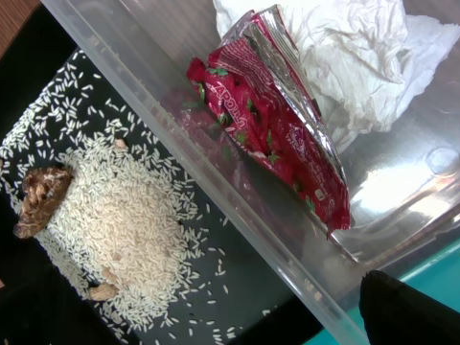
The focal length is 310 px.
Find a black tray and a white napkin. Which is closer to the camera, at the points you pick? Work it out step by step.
Black tray: pixel (43, 46), depth ≈ 22.7 cm
White napkin: pixel (373, 49), depth ≈ 16.4 cm
Comparison: 16.4 < 22.7
Closer to the camera: white napkin
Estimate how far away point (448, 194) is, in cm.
18.7
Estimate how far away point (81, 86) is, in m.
0.24
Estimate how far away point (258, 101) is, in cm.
17.5
